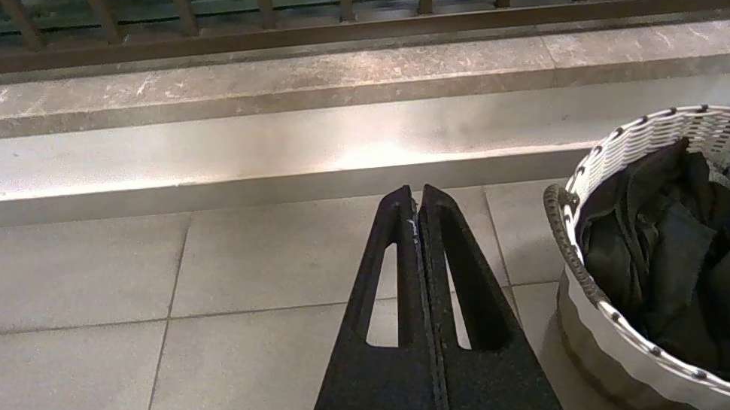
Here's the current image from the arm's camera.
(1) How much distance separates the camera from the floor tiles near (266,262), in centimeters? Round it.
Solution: 87cm
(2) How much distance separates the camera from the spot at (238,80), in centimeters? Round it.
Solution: 78cm
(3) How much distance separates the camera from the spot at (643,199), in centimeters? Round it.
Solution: 55cm
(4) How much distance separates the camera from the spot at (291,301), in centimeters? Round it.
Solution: 82cm
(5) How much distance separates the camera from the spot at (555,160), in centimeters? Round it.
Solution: 93cm
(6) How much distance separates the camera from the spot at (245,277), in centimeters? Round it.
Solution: 86cm
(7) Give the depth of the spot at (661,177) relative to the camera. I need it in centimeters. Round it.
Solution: 58cm
